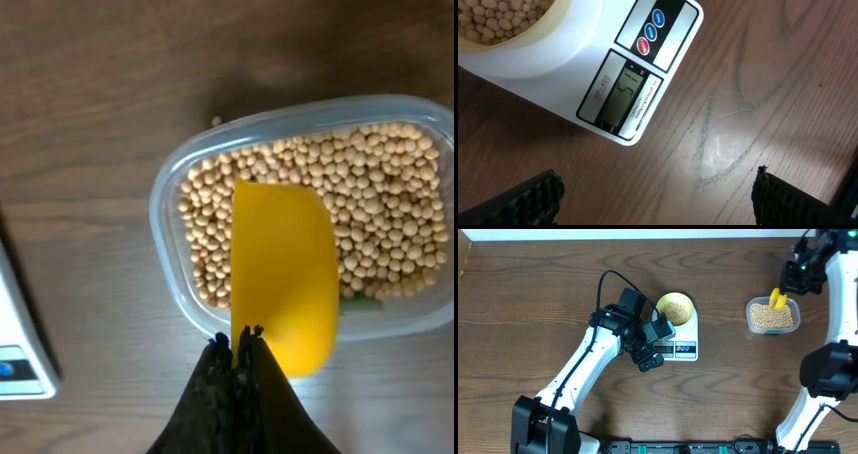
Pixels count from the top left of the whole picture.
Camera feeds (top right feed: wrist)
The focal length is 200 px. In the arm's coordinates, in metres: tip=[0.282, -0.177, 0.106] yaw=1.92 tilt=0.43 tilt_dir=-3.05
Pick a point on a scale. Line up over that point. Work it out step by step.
Scale: pixel (614, 68)
Where the gripper would land: (645, 140)
Error right in the picture ~ -0.029 m
Error up in the picture ~ 0.069 m
Picture right, in the arm's axes = (cos(yaw), sin(yaw)) = (cos(1.92), sin(1.92)) = (-0.342, 0.940)
Picture up, in the arm's axes = (-sin(yaw), cos(yaw)) = (-0.940, -0.342)
Move = error right * picture right + error up * picture up = -0.029 * (-0.342, 0.940) + 0.069 * (-0.940, -0.342) = (-0.055, -0.051) m
New position = tip + move = (0.282, -0.177) + (-0.055, -0.051) = (0.227, -0.228) m
Length of the move = sqrt((-0.055)**2 + (-0.051)**2) = 0.075 m
Lined up before the move (within 0.02 m)? 0.075 >= 0.02, so no
